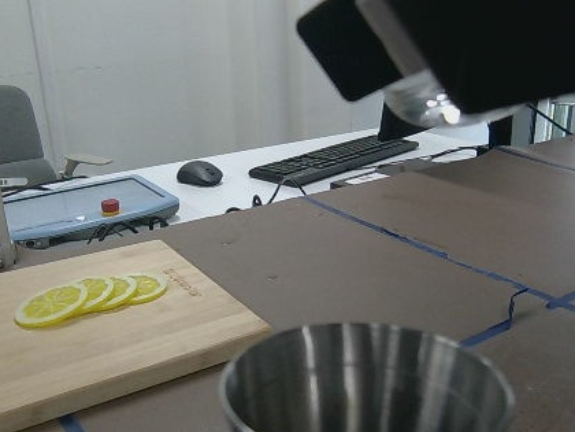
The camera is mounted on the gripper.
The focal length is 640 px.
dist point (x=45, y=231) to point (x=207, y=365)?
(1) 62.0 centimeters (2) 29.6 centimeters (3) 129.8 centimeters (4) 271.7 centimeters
1
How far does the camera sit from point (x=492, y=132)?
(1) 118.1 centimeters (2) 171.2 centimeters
1
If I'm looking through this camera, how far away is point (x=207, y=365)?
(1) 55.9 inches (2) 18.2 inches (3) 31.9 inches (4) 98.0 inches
2
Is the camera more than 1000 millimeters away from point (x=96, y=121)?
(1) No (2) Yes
2
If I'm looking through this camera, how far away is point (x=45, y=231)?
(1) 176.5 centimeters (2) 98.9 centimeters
2
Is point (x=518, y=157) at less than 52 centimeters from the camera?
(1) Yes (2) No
2
